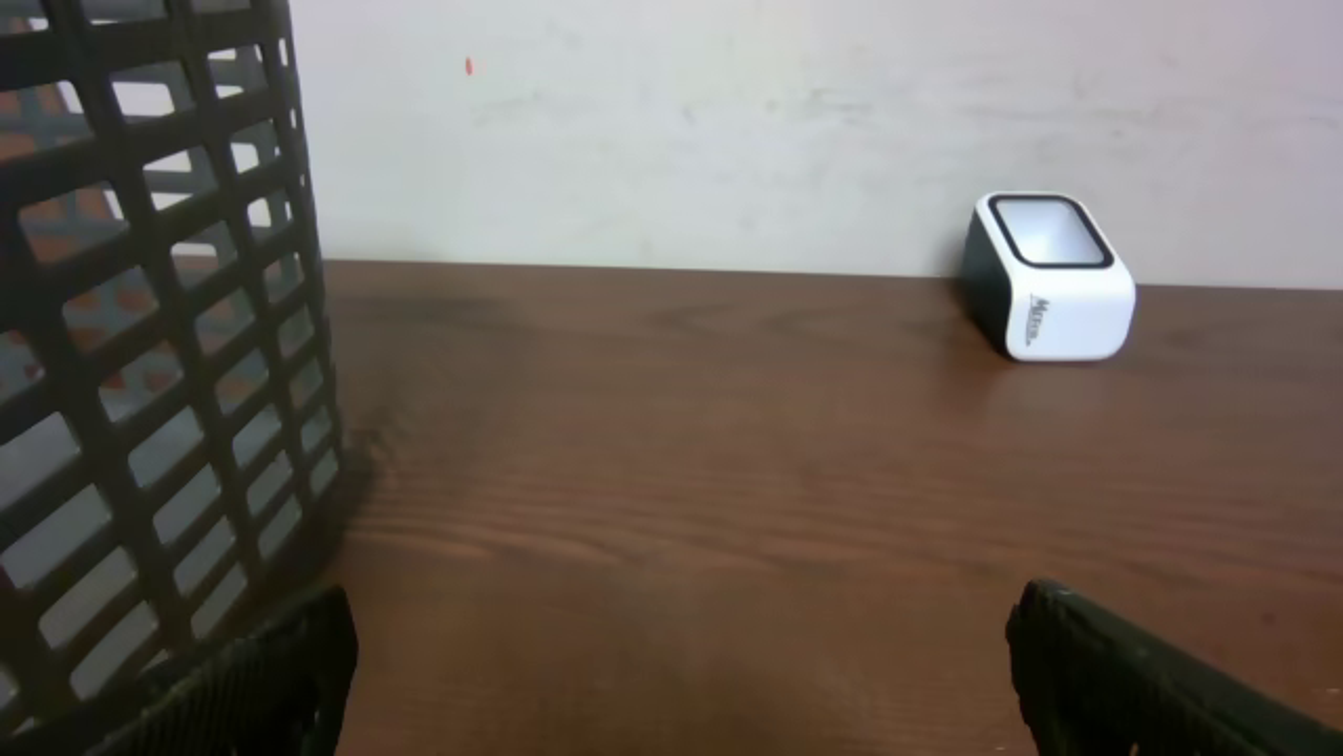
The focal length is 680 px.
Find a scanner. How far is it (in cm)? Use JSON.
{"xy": [1048, 274], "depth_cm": 46.1}
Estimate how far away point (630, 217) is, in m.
0.597
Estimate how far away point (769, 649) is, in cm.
28.5
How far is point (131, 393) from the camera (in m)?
0.191
